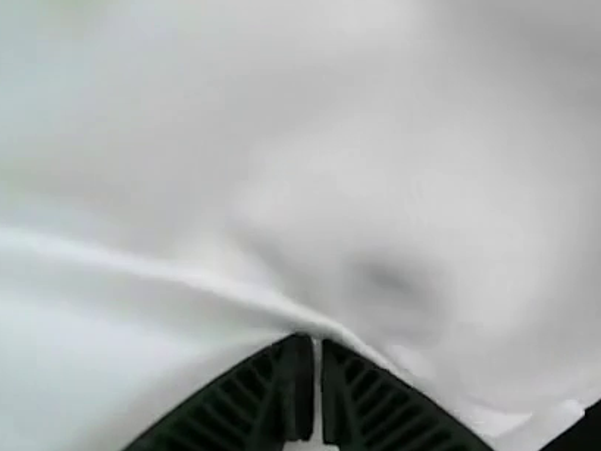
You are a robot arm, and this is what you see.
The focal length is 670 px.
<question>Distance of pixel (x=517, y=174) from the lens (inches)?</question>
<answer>Close to 4.8 inches.</answer>
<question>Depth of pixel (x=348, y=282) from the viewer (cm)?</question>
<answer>Pixel (x=348, y=282) sits about 12.7 centimeters away.</answer>
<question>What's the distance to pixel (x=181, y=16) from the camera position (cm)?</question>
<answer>11.3 centimeters from the camera.</answer>
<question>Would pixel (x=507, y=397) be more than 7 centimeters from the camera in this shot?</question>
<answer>yes</answer>
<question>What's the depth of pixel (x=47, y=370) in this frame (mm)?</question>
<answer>The camera is 128 millimeters from pixel (x=47, y=370).</answer>
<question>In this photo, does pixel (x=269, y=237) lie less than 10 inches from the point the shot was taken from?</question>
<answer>yes</answer>
